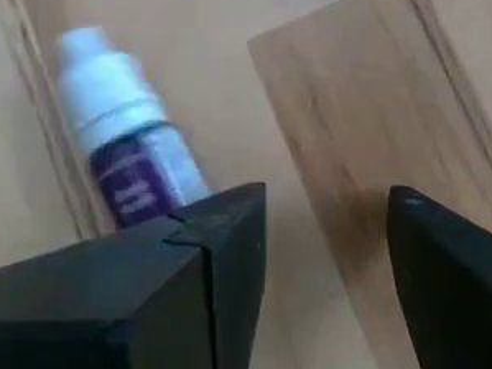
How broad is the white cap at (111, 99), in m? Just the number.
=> 0.017
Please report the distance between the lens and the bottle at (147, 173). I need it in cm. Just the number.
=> 10.4
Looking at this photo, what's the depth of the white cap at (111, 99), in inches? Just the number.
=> 4.2
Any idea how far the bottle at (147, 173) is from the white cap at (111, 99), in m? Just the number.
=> 0.017
